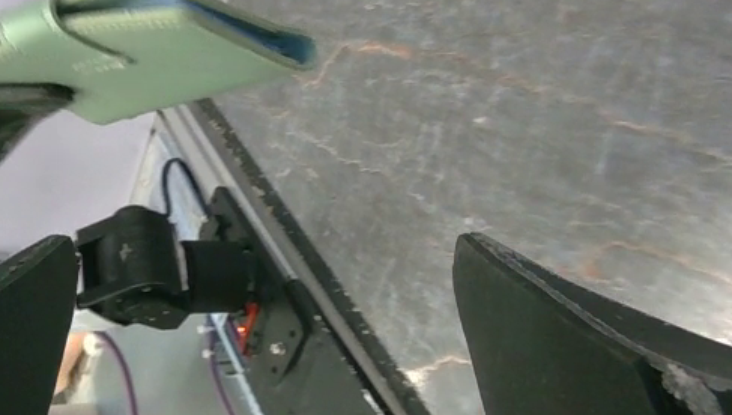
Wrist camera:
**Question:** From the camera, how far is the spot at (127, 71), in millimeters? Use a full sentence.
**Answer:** The range from the camera to the spot at (127, 71) is 198mm.

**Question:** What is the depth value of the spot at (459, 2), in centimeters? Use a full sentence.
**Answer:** From the lens, the spot at (459, 2) is about 40.6cm away.

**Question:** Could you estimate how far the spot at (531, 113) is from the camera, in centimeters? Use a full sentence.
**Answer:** Seen from the camera, the spot at (531, 113) lies at a depth of 36.4cm.

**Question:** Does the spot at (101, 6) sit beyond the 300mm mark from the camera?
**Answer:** No

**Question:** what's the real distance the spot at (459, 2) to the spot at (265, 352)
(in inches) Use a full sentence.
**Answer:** A string stretched from the spot at (459, 2) to the spot at (265, 352) would measure 12.4in.

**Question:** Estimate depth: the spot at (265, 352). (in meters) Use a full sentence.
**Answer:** The distance between the lens and the spot at (265, 352) is 0.541m.

